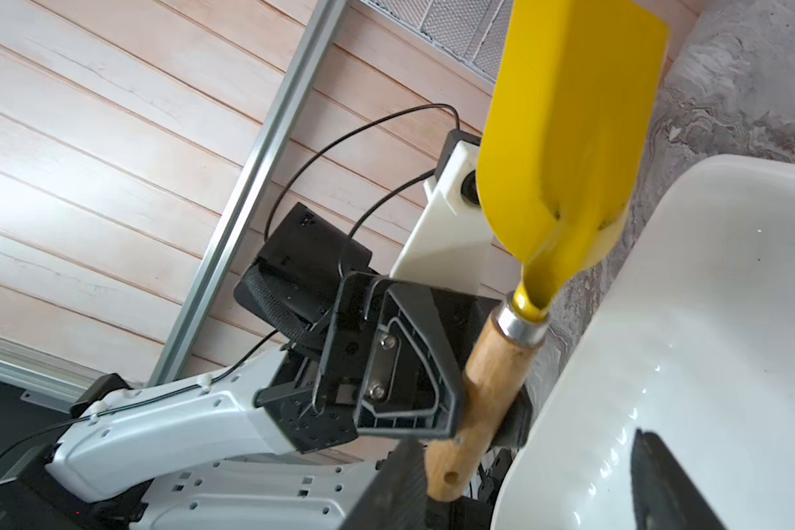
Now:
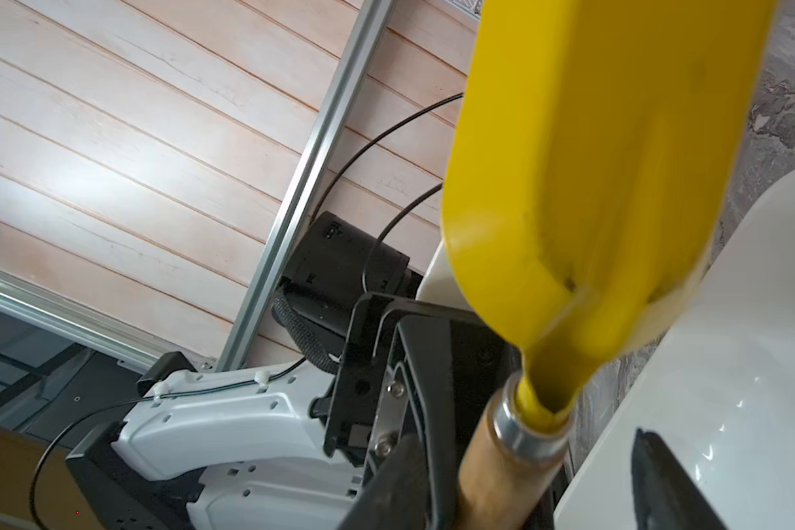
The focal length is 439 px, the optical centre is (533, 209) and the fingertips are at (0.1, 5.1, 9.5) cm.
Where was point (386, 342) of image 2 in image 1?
[376, 306]
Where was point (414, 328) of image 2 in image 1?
[402, 292]
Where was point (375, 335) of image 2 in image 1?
[365, 301]
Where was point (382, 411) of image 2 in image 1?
[374, 363]
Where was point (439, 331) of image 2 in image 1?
[423, 294]
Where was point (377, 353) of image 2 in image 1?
[368, 316]
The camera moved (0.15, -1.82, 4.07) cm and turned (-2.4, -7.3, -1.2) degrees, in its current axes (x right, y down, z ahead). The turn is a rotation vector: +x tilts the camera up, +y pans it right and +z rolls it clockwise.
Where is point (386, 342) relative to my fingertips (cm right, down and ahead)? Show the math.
In image 1: (376, 306)
Lens distortion: small
Without the rotation = (376, 306) rotated by (2.4, 7.3, 1.2) degrees = (436, 281)
Disparity in y = 281 - 342 = -61 px
Pixels from centre = 281 - 209 = 72 px
Depth = (focal length * move down - pixels from centre * move ahead) / disparity = (439 * (-1.82) - 72 * 4.07) / (-61) = (-798.98 - 293.04) / (-61) = -1092.02 / (-61) = 17.9 cm
Right of the camera ~ -6.0 cm
Down from the camera ~ 5.1 cm
Offset = (right, down, depth) - fingertips = (-6.0, 5.1, 17.9) - (0.1, 5.1, 9.5) = (-6.1, 0.0, 8.4) cm
Between the fingers? no
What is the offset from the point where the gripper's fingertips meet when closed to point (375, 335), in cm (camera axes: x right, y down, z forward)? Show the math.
In image 1: (365, 301)
Lens distortion: small
Without the rotation = (365, 301) rotated by (2.4, 7.3, 1.2) degrees = (426, 276)
Disparity in y = 276 - 335 = -59 px
Pixels from centre = 276 - 209 = 67 px
Depth = (focal length * move down - pixels from centre * move ahead) / disparity = (439 * (-1.82) - 67 * 4.07) / (-59) = (-798.98 - 272.69) / (-59) = -1071.67 / (-59) = 18.2 cm
Right of the camera ~ -6.5 cm
Down from the camera ~ 4.8 cm
Offset = (right, down, depth) - fingertips = (-6.5, 4.8, 18.2) - (0.1, 5.1, 9.5) = (-6.6, -0.3, 8.7) cm
Between the fingers? no
